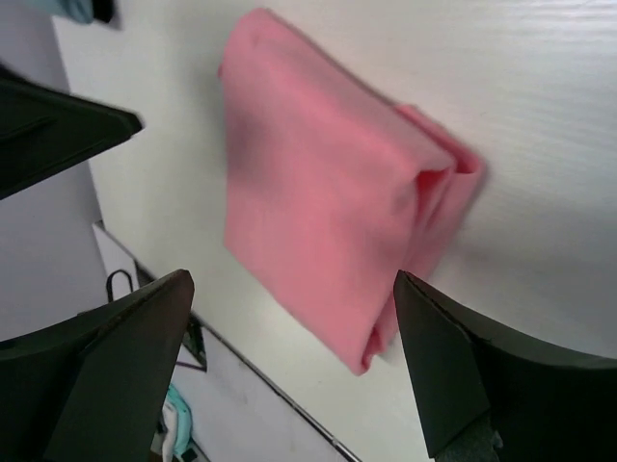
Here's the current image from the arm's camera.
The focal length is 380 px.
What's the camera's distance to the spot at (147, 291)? Approximately 4.5 inches
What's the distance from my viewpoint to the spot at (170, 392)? Approximately 33.2 inches
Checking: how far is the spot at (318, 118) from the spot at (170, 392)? Approximately 32.0 inches
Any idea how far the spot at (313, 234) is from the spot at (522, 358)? Approximately 8.3 inches
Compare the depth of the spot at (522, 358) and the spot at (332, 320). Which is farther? The spot at (332, 320)
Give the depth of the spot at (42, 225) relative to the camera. Approximately 29.1 inches
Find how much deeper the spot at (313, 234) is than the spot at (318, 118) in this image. Approximately 1.8 inches
